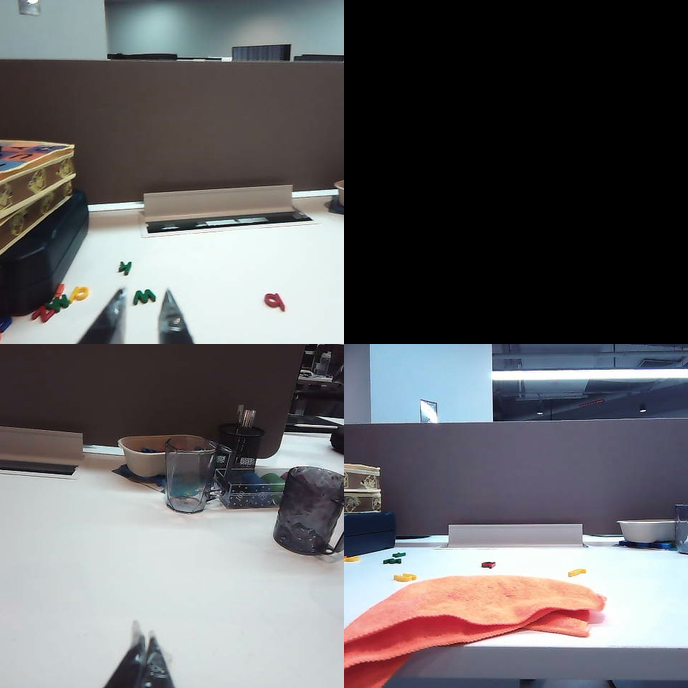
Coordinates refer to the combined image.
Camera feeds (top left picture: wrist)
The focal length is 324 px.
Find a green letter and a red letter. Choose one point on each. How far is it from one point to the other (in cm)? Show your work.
Green letter: at (144, 295), depth ≈ 47.4 cm
Red letter: at (275, 302), depth ≈ 46.2 cm
Difference in the image plane ≈ 18.6 cm
Depth difference = 47.4 − 46.2 = 1.2 cm
Distance = √(difference in the image plane² + depth difference²) = √(18.6² + 1.2²) = 18.6 cm
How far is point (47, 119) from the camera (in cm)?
68.2
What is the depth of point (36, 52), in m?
1.959
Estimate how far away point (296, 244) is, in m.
0.622
